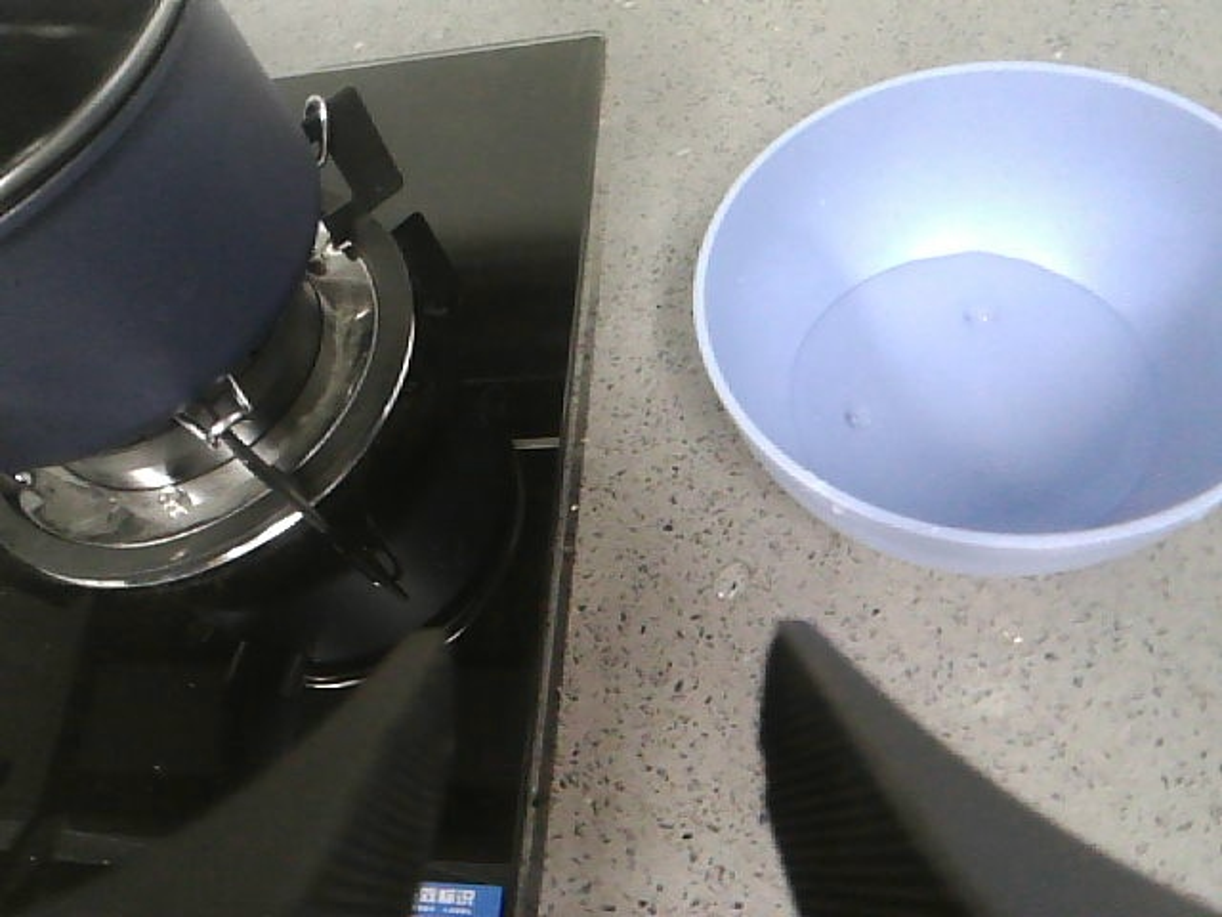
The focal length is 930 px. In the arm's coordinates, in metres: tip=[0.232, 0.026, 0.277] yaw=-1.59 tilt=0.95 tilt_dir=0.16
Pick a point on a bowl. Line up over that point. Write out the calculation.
Bowl: at (961, 276)
Where the gripper would land: (767, 869)
Gap right in the image ≈ 0.084 m
Gap up in the image ≈ 0.169 m
Image right, in the arm's axes = (cos(yaw), sin(yaw)) = (cos(-1.59), sin(-1.59)) = (-0.019, -1.000)
Image up, in the arm's axes = (-sin(yaw), cos(yaw)) = (1.000, -0.019)
Move = gap right × image right + gap up × image up = 0.084 × (-0.019, -1.000) + 0.169 × (1.000, -0.019) = (0.167, -0.087) m
Target = tip + move = (0.232, 0.026) + (0.167, -0.087) = (0.399, -0.061) m
Length of the move = √(0.167² + (-0.087)²) = 0.188 m
Already lined up (within 0.02 m)? 0.188 ≥ 0.02, so no
